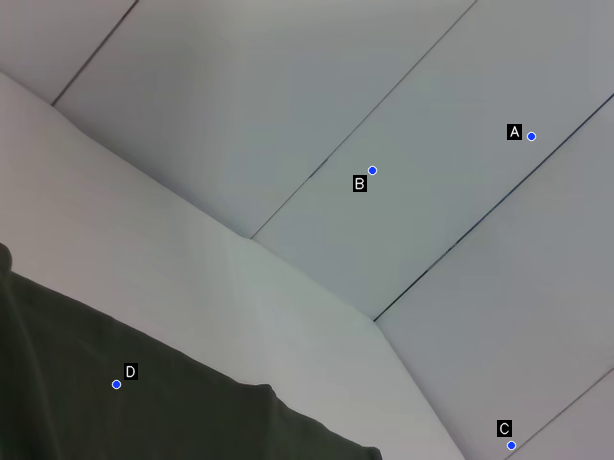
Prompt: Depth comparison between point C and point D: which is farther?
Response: Point C

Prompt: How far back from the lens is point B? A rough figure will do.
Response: 106 cm

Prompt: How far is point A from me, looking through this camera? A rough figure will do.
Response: 115 cm

